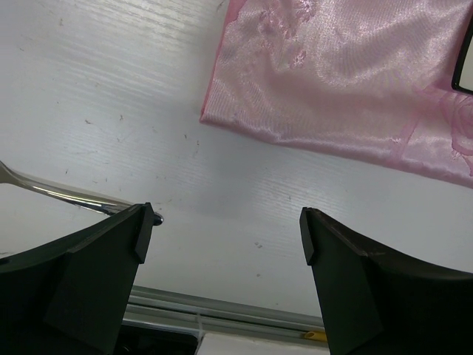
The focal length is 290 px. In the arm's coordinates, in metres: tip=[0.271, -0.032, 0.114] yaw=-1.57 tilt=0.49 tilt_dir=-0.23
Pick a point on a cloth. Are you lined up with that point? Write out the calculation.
Cloth: pixel (344, 78)
Spot straight below the gripper: (215, 150)
Offset right in the picture ~ 0.099 m
Offset up in the picture ~ 0.059 m
Picture right, in the arm's axes = (cos(yaw), sin(yaw)) = (cos(-1.57), sin(-1.57)) = (0.001, -1.000)
Picture up, in the arm's axes = (-sin(yaw), cos(yaw)) = (1.000, 0.001)
Move = offset right * picture right + offset up * picture up = 0.099 * (0.001, -1.000) + 0.059 * (1.000, 0.001) = (0.059, -0.099) m
Goal = tip + move = (0.271, -0.032) + (0.059, -0.099) = (0.330, -0.131) m
Length of the move = sqrt(0.059**2 + (-0.099)**2) = 0.115 m
Lined up (within 0.02 m)? 0.115 >= 0.02, so no
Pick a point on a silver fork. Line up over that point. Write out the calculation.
Silver fork: pixel (102, 205)
Spot straight below the gripper: (215, 150)
Offset right in the picture ~ -0.102 m
Offset up in the picture ~ -0.048 m
Picture right, in the arm's axes = (cos(yaw), sin(yaw)) = (cos(-1.57), sin(-1.57)) = (0.001, -1.000)
Picture up, in the arm's axes = (-sin(yaw), cos(yaw)) = (1.000, 0.001)
Move = offset right * picture right + offset up * picture up = -0.102 * (0.001, -1.000) + (-0.048) * (1.000, 0.001) = (-0.048, 0.102) m
Goal = tip + move = (0.271, -0.032) + (-0.048, 0.102) = (0.223, 0.070) m
Length of the move = sqrt((-0.048)**2 + 0.102**2) = 0.113 m
Already lined up (within 0.02 m)? 0.113 >= 0.02, so no
